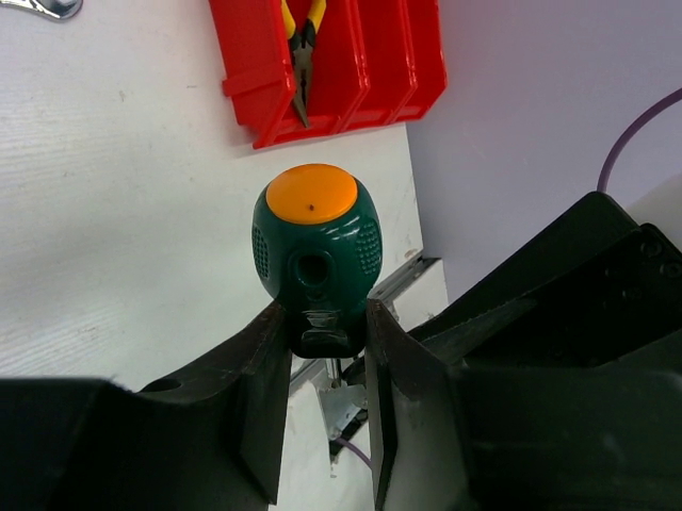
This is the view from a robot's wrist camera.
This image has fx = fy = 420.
Tell me the distance between the screwdriver seen at (317, 250) and the point at (386, 250).
Answer: 530 millimetres
Next: the point at (216, 27) or the screwdriver seen at (317, 250), which is closer to the camera?
Answer: the screwdriver seen at (317, 250)
Find which of the point at (516, 178) and the point at (493, 300) lies farther from the camera.
Answer: the point at (516, 178)
Please report the distance between the lens and the point at (665, 328).
Answer: 149 millimetres
Seen from the camera, which is farther off, the point at (327, 335) or the point at (541, 204)?
Answer: the point at (541, 204)
